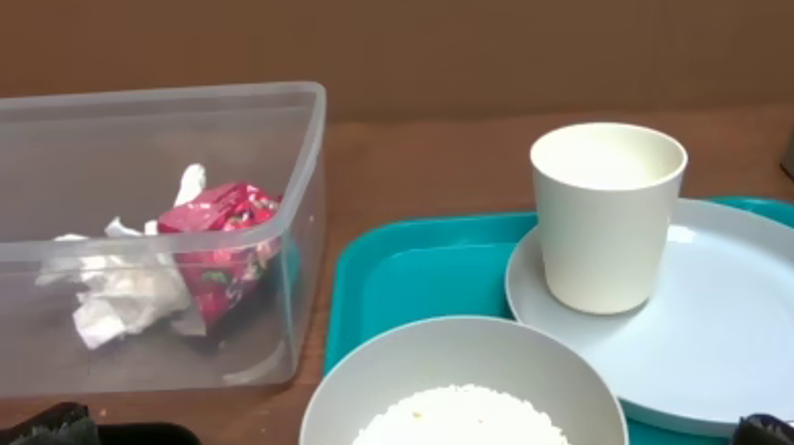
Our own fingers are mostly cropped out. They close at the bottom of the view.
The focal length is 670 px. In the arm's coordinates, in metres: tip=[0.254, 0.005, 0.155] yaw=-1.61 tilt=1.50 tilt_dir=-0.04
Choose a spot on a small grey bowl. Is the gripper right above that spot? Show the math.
Small grey bowl: pixel (452, 350)
Where the gripper would land: below the image
Error right in the image ≈ 0.012 m
Error up in the image ≈ 0.162 m
Image right, in the arm's axes = (cos(yaw), sin(yaw)) = (cos(-1.61), sin(-1.61)) = (-0.039, -0.999)
Image up, in the arm's axes = (-sin(yaw), cos(yaw)) = (0.999, -0.039)
Move = error right × image right + error up × image up = 0.012 × (-0.039, -0.999) + 0.162 × (0.999, -0.039) = (0.161, -0.018) m
New position = tip + move = (0.254, 0.005) + (0.161, -0.018) = (0.415, -0.013) m
Distance to move = √(0.161² + (-0.018)²) = 0.162 m
Lined up (within 0.02 m)? 0.162 ≥ 0.02, so no
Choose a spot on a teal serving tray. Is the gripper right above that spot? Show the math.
Teal serving tray: pixel (421, 272)
Where the gripper would land: below the image
Error right in the image ≈ -0.002 m
Error up in the image ≈ 0.265 m
Image right, in the arm's axes = (cos(yaw), sin(yaw)) = (cos(-1.61), sin(-1.61)) = (-0.039, -0.999)
Image up, in the arm's axes = (-sin(yaw), cos(yaw)) = (0.999, -0.039)
Move = error right × image right + error up × image up = -0.002 × (-0.039, -0.999) + 0.265 × (0.999, -0.039) = (0.265, -0.008) m
New position = tip + move = (0.254, 0.005) + (0.265, -0.008) = (0.519, -0.003) m
Distance to move = √(0.265² + (-0.008)²) = 0.265 m
Lined up (within 0.02 m)? 0.265 ≥ 0.02, so no
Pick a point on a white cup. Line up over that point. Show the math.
White cup: pixel (607, 164)
Where the gripper would land: below the image
Error right in the image ≈ 0.101 m
Error up in the image ≈ 0.258 m
Image right, in the arm's axes = (cos(yaw), sin(yaw)) = (cos(-1.61), sin(-1.61)) = (-0.039, -0.999)
Image up, in the arm's axes = (-sin(yaw), cos(yaw)) = (0.999, -0.039)
Move = error right × image right + error up × image up = 0.101 × (-0.039, -0.999) + 0.258 × (0.999, -0.039) = (0.254, -0.111) m
New position = tip + move = (0.254, 0.005) + (0.254, -0.111) = (0.508, -0.106) m
Distance to move = √(0.254² + (-0.111)²) = 0.277 m
Lined up to begin with (within 0.02 m)? 0.277 ≥ 0.02, so no
